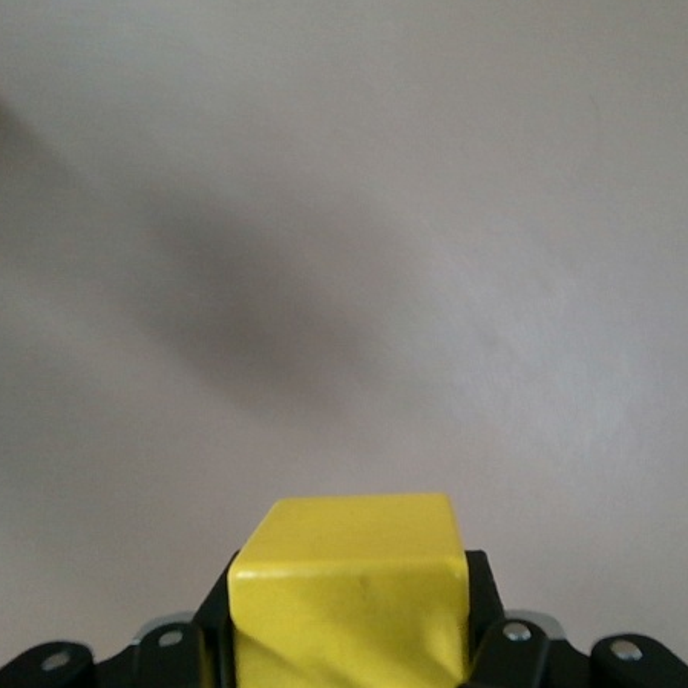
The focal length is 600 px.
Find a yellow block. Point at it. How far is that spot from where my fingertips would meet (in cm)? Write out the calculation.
Where the fingertips would meet: at (360, 578), depth ≈ 16.4 cm
Yellow block: at (350, 586), depth ≈ 12.0 cm
Forward = object depth − fingertip depth = 12.0 − 16.4 = -4.4 cm
Right of the fingertips ≈ 0.1 cm
Down from the fingertips ≈ -1.4 cm
Total distance = √(forward² + right² + down²) = √((-4.4)² + 0.1² + (-1.4)²) = 4.6 cm
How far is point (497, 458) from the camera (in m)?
0.367
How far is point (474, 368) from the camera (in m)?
0.358
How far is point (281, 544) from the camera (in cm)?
13.4
